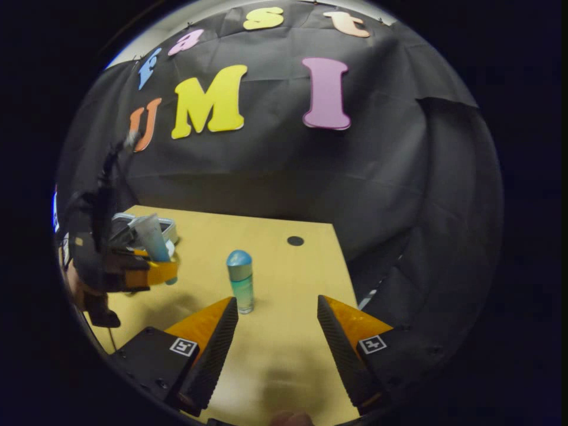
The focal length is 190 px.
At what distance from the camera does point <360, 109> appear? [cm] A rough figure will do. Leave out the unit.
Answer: 58
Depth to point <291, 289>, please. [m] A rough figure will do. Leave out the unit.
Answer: 0.44
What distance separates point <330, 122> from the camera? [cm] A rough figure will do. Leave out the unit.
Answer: 60
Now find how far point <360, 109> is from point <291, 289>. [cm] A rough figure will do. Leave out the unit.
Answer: 70
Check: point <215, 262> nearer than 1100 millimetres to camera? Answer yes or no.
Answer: yes
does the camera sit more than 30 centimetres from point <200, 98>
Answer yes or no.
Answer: yes
